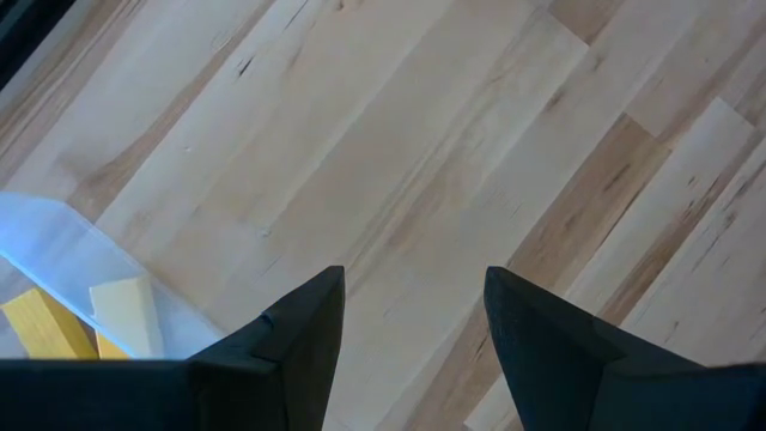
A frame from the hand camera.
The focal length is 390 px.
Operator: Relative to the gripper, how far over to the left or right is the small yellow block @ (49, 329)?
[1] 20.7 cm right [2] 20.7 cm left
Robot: 2
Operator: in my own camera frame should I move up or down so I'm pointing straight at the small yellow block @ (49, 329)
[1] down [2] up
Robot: 1
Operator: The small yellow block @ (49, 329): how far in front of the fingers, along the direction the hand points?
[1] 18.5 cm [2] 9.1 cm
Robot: 2
